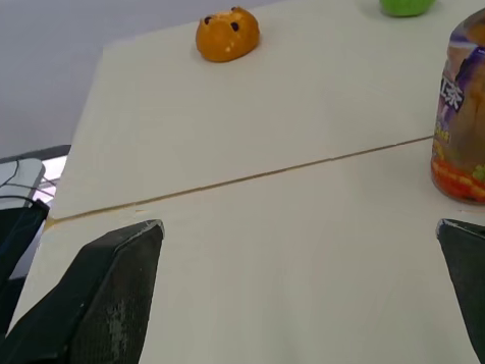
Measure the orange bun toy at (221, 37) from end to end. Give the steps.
Actual span ≈ 8.1 cm
Edges: (197, 46), (258, 25)
Span in pixels = sqrt((258 - 197)^2 + (46 - 25)^2) = 65 px
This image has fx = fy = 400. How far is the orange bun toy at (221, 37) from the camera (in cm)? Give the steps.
Distance = focal length * actual span / span in pixels = 400 * 8.1 / 65 = 49.8 cm
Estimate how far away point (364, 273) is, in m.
0.256
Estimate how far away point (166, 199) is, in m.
0.337
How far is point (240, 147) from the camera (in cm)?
37.0
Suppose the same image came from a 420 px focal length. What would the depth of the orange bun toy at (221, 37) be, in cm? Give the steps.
Distance = focal length * actual span / span in pixels = 420 * 8.1 / 65 = 52.3 cm
